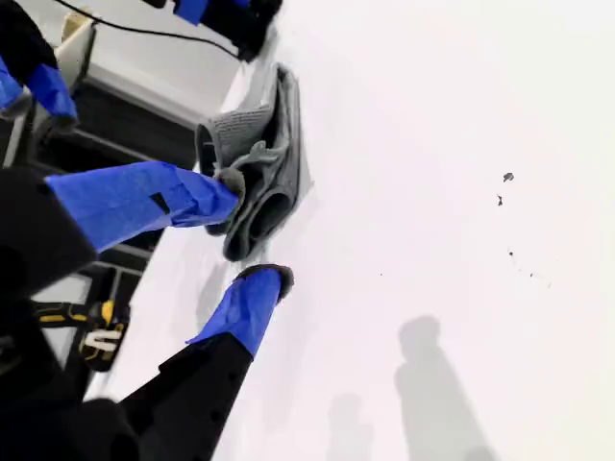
Is it the spot at (x=287, y=164) or the spot at (x=586, y=176) that's closer to the camera?
the spot at (x=586, y=176)

Can you estimate how far the spot at (x=586, y=176) is from the spot at (x=211, y=262) (inches)?
13.2 in

How far from the camera would you say the spot at (x=495, y=244) is (inches)?
5.6 in

